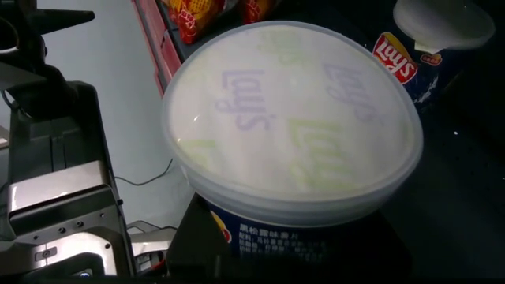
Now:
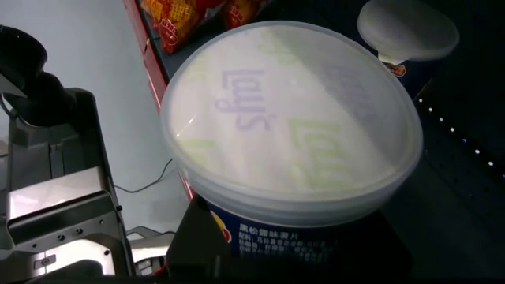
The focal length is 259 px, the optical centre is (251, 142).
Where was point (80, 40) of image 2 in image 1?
[85, 32]
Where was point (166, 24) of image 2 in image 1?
[186, 15]
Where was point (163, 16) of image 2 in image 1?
[183, 7]
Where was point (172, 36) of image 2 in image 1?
[191, 27]
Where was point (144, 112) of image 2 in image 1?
[149, 105]
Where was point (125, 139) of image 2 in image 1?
[130, 132]
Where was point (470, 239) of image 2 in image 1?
[485, 227]
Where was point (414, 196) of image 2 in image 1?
[430, 186]
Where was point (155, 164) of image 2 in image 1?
[160, 157]
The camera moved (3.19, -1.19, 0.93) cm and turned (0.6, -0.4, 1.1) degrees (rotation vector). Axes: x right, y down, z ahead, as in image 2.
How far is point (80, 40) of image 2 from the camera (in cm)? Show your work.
Same point in image 1: (85, 32)
Lens distortion: small
Without the rotation = (85, 32) rotated by (-0.6, 0.4, -1.1) degrees = (86, 39)
Shift in x = 86 - 80 = 6 px, too small to triangulate
Depth by eye ~ 172.4 cm
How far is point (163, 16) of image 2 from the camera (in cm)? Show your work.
Same point in image 1: (183, 7)
Lens distortion: small
Without the rotation = (183, 7) rotated by (-0.6, 0.4, -1.1) degrees = (183, 12)
Shift in x = 183 - 163 = 20 px
Pixels from centre = 183 - 251 = -68 px
Depth = (focal length * move right - pixels from centre * move ahead) / shift = (259 * 3.19 - (-68) * 0.93) / 20 = (826.21 - (-63.24)) / 20 = 889.45 / 20 = 44.5 cm
